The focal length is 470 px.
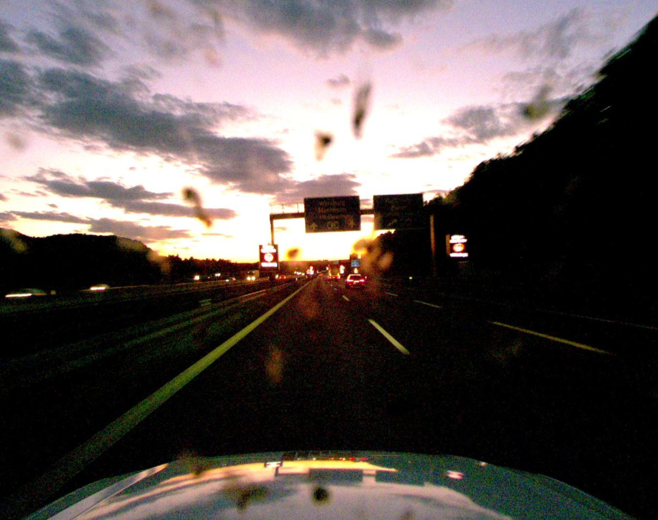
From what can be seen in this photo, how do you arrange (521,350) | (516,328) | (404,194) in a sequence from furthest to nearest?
(404,194)
(516,328)
(521,350)

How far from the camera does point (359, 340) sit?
10.8 m

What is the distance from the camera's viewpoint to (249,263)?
4285cm

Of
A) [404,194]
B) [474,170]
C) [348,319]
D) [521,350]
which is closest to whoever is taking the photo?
[521,350]

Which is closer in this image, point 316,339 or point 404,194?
point 316,339

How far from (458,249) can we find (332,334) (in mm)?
33398

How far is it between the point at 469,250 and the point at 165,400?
3985 cm

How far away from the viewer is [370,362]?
8.16m

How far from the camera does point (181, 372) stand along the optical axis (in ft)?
24.2

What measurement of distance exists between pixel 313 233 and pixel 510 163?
19021 millimetres

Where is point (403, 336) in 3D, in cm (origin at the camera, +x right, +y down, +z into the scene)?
(179, 182, 1150)

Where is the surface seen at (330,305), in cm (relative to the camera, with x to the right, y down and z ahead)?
(7, 221, 2309)

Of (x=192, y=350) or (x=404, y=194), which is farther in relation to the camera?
(x=404, y=194)

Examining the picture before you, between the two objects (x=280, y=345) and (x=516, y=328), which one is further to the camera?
(x=516, y=328)

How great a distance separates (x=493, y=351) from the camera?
910 centimetres

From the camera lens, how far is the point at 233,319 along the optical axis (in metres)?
14.6

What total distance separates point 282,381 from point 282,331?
6.06m

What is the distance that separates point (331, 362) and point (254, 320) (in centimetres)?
820

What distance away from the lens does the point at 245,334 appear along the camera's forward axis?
12149 millimetres

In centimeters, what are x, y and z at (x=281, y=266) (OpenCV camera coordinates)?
(-434, 63, 4292)

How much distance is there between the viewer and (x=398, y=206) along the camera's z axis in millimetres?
46922

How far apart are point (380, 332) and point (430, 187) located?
120ft

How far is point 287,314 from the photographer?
18.3 m
